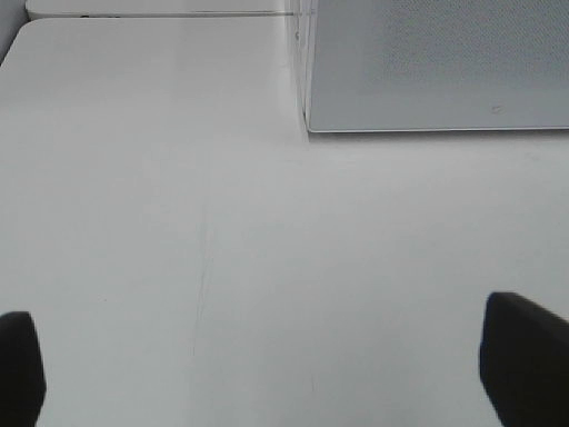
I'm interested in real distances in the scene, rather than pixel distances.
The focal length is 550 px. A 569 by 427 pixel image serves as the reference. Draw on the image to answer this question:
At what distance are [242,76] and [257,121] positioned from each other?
0.088 metres

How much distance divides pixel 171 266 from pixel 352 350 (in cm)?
16.2

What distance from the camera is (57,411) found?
37.0 cm

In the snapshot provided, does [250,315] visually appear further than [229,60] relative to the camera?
No

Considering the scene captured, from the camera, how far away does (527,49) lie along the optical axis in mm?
488

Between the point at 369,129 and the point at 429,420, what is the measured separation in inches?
11.11

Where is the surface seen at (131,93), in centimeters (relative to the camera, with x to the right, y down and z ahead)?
(-17.3, -13.6, 61.6)

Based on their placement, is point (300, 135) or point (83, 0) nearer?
point (300, 135)

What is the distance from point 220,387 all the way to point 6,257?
221 millimetres

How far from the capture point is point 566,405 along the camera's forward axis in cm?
9.5

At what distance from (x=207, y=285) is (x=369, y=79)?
9.21 inches

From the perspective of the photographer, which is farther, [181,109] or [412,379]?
[181,109]

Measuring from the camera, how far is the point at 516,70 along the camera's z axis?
1.650 ft

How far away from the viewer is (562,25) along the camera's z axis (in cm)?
47.1

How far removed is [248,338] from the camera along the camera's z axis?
40.9 cm

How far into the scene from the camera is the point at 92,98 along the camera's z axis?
61.0 cm

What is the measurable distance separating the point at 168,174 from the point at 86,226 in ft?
0.305

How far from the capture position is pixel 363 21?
45.4 centimetres

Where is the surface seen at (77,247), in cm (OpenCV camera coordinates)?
(-17.8, 2.9, 46.6)

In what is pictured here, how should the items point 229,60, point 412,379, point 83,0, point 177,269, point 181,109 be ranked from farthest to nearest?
point 83,0
point 229,60
point 181,109
point 177,269
point 412,379

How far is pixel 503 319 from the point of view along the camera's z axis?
0.113 m

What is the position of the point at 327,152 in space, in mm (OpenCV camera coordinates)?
(43, -61, 548)

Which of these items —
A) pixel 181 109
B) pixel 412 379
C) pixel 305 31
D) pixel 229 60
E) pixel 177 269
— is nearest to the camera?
pixel 412 379
